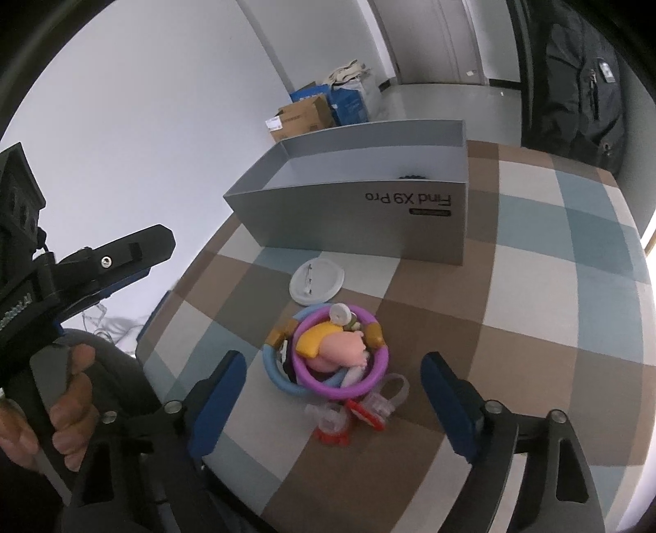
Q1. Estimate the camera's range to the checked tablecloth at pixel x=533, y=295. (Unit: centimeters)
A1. 11.6 centimeters

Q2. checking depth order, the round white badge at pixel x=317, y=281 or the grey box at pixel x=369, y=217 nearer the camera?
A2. The grey box

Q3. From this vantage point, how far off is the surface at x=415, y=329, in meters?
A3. 0.136 meters

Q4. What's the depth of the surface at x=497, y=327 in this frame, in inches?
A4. 4.6 inches

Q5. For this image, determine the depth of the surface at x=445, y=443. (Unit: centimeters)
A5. 9.5 centimeters

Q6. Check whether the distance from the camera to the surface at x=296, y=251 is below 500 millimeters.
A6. Yes

